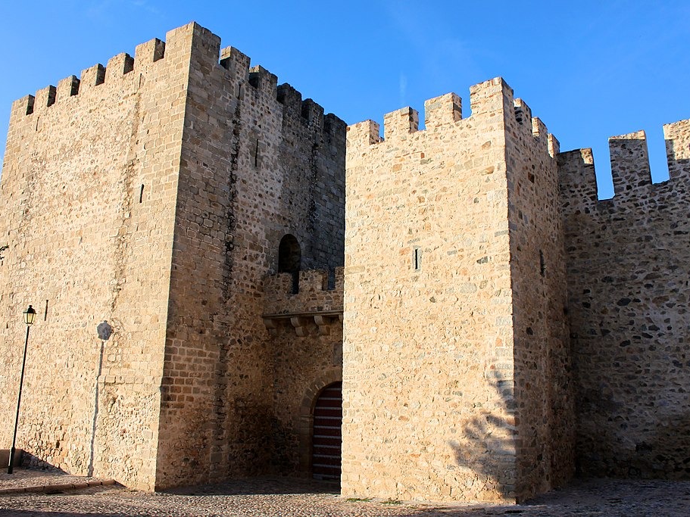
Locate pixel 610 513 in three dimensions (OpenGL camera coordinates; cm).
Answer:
(276, -265, -661)

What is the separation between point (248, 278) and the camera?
11323 mm

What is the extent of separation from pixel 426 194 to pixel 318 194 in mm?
4945

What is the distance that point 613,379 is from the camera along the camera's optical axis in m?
9.63

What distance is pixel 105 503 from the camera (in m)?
8.09

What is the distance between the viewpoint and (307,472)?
10922 millimetres

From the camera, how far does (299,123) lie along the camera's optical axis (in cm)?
1334

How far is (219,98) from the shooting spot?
1134 centimetres

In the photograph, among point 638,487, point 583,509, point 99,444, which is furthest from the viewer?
point 99,444

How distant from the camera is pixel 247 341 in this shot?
11.1 meters

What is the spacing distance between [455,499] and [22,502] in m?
5.39

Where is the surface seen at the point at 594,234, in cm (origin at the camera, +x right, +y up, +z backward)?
(400, 39, -1022)

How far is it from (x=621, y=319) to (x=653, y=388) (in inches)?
43.5

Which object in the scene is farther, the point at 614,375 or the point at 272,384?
the point at 272,384

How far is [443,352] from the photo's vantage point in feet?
26.8

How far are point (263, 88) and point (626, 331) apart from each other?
7865 millimetres

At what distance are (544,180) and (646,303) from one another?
2404 mm

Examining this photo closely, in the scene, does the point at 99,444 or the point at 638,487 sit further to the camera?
the point at 99,444

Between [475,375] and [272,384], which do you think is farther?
[272,384]

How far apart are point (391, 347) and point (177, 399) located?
11.4 feet

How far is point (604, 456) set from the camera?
946 centimetres

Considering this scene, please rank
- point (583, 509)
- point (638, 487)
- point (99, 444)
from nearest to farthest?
point (583, 509)
point (638, 487)
point (99, 444)

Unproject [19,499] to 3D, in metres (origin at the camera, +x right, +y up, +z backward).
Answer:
(-4.19, -3.10, -8.09)
